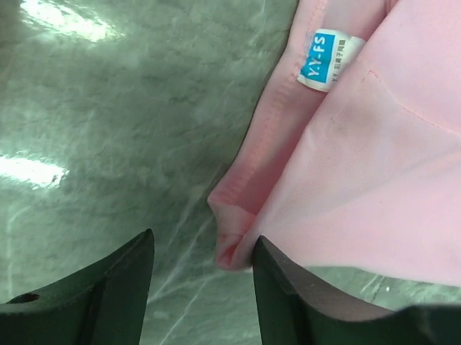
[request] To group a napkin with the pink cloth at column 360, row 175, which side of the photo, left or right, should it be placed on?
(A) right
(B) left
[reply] (A)
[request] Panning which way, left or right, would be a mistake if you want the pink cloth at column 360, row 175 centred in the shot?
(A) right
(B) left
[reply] (B)
